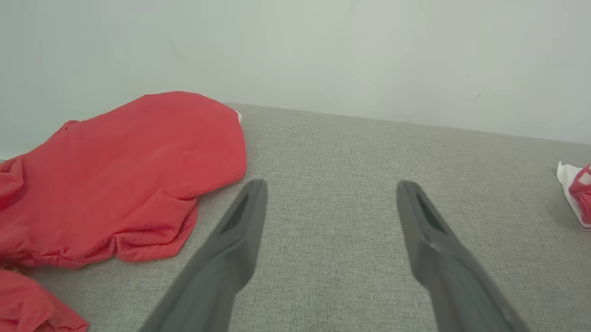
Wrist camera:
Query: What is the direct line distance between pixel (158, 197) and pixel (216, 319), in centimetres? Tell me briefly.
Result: Looks like 19cm.
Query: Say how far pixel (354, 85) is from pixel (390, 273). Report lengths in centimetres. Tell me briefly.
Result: Estimated: 46cm.
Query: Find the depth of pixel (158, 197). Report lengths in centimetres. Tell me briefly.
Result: 24cm.
